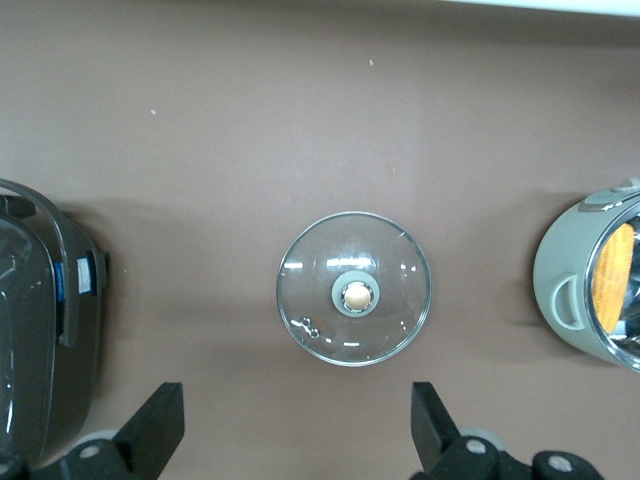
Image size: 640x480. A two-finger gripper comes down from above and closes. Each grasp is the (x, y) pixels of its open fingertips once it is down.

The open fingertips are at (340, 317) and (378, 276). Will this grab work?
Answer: Yes

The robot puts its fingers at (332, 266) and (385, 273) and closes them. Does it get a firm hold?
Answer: No

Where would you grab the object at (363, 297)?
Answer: [[330, 309], [380, 278]]

